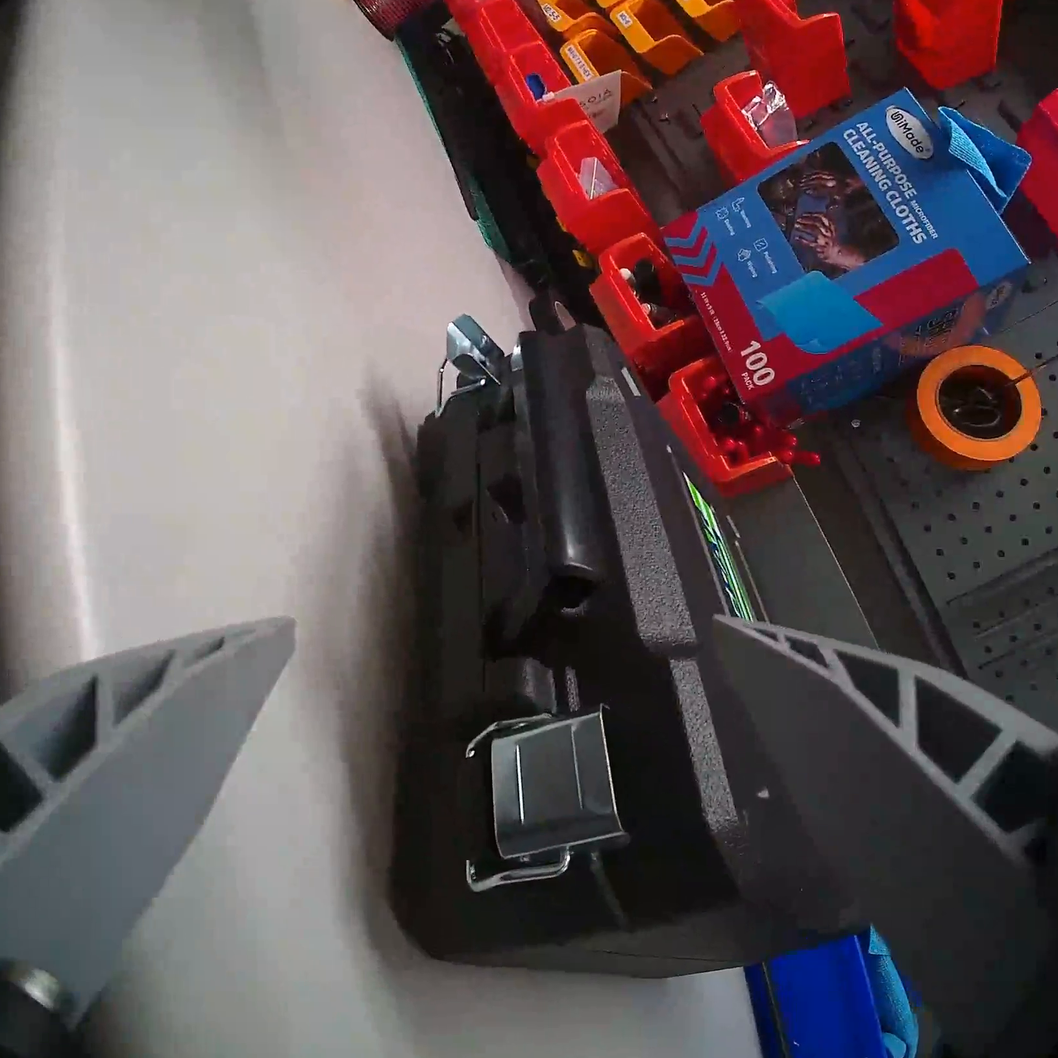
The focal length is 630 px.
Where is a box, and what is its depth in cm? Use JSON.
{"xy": [859, 258], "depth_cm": 46.7}
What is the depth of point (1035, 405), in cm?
51.6
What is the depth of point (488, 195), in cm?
76.6
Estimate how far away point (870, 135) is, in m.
0.471
